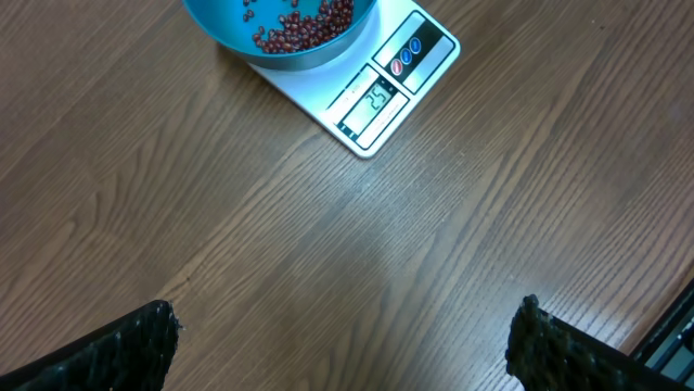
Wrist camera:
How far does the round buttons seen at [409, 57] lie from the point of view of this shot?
34.4 cm
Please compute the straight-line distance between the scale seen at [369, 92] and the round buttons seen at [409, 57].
5.4 cm
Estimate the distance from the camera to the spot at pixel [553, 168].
34.4 cm
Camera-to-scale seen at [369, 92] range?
34.1 cm
